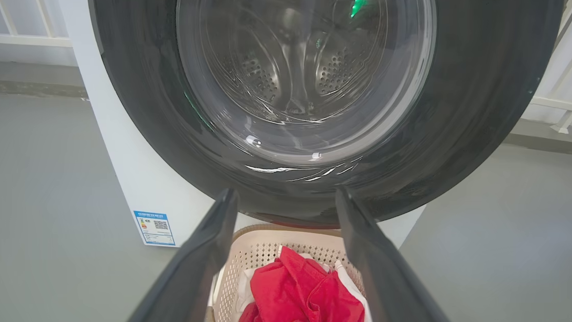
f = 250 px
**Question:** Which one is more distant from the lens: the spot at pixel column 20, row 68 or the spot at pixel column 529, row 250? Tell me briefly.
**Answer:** It's the spot at pixel column 20, row 68.

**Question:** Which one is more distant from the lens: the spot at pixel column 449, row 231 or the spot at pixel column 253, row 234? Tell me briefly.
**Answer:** It's the spot at pixel column 449, row 231.

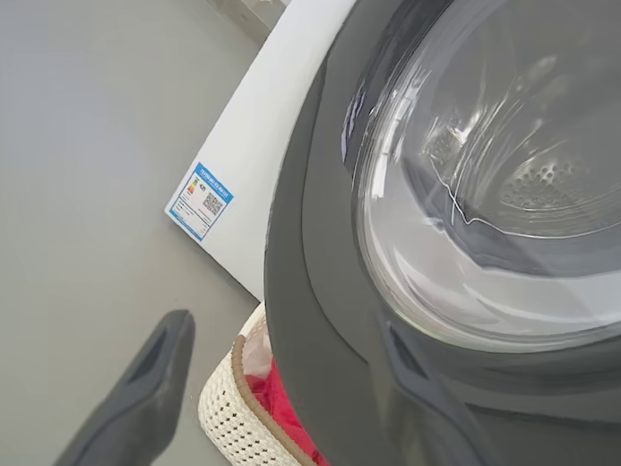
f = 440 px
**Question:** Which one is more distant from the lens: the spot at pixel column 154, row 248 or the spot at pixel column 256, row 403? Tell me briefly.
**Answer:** It's the spot at pixel column 154, row 248.

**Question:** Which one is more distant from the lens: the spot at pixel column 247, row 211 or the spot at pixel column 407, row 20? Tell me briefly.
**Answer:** It's the spot at pixel column 247, row 211.

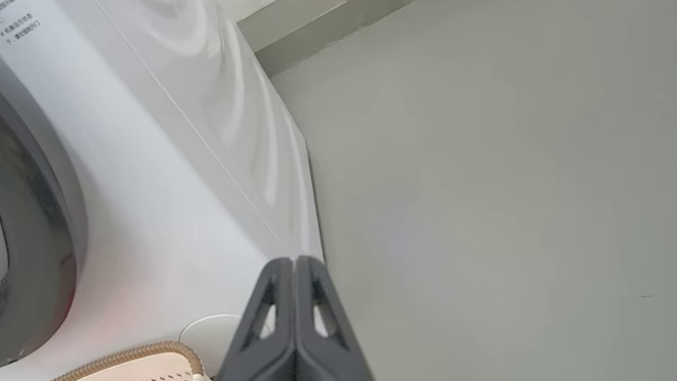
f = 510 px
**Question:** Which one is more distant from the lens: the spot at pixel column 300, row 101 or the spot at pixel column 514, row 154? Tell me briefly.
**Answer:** It's the spot at pixel column 300, row 101.

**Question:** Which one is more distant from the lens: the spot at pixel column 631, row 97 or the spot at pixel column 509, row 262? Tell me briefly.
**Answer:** It's the spot at pixel column 631, row 97.

